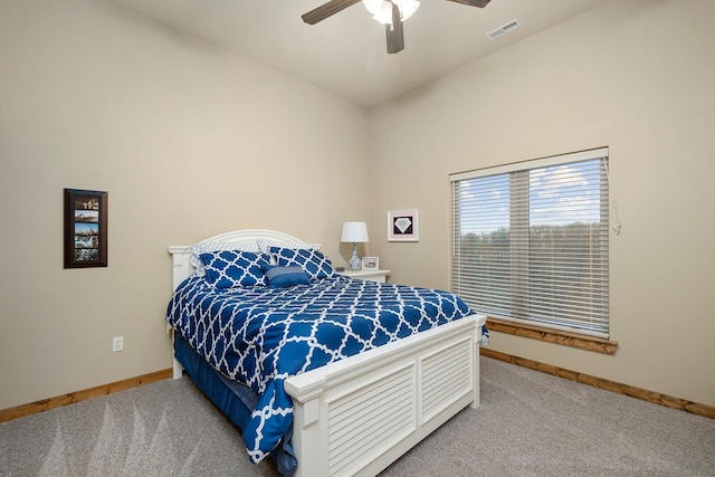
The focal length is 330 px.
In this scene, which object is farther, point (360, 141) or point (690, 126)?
point (360, 141)

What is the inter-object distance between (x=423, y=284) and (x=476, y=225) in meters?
0.96

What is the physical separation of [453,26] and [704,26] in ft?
5.63

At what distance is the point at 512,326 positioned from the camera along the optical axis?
3.19m

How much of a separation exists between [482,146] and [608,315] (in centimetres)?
191

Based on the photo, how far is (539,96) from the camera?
302cm

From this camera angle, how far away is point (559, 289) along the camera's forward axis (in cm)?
296

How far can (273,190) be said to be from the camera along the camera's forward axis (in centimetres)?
367

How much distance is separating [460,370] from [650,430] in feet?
3.94

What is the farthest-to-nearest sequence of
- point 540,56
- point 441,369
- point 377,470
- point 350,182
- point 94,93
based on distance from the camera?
point 350,182 > point 540,56 > point 94,93 > point 441,369 > point 377,470

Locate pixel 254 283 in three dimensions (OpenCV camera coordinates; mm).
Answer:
(-887, 383, 2809)

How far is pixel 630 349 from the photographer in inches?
99.7

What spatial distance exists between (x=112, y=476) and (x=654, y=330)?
11.7ft

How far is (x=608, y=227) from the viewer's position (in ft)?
8.72

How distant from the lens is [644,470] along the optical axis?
1702 mm

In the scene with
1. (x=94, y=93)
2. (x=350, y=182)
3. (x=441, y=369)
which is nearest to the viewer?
(x=441, y=369)

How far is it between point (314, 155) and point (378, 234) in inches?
54.2

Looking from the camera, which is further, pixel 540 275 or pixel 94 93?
pixel 540 275

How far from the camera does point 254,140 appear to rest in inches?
138

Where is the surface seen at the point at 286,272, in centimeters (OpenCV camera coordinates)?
(-63, 30, 289)

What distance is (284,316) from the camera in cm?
169

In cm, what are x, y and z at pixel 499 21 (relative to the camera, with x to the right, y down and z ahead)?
(124, -189, 286)

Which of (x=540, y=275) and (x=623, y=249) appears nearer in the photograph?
(x=623, y=249)
